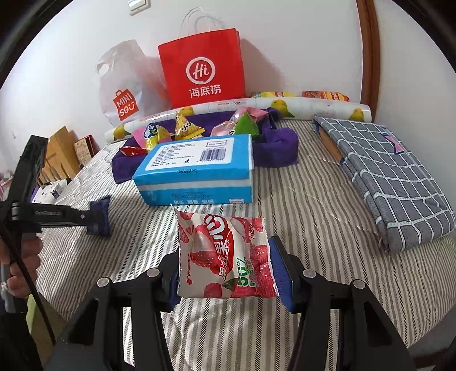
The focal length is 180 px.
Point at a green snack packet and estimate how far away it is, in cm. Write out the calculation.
Pixel: (246, 125)
Edges: (237, 121), (259, 133)
Size in the image = √((259 - 237)² + (133 - 121)²) = 25 px
Actual size ≈ 4.4 cm
Distance = focal length × actual size / size in the image = 180 × 4.4 / 25 = 31.7 cm
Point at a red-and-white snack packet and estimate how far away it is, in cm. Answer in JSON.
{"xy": [225, 262], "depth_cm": 9.2}
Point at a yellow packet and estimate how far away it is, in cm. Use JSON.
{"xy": [185, 130], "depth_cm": 35.2}
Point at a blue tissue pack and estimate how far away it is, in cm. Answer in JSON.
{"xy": [201, 170], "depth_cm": 19.2}
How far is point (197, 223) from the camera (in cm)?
10.5
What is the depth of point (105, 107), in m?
0.441
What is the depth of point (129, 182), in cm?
29.5
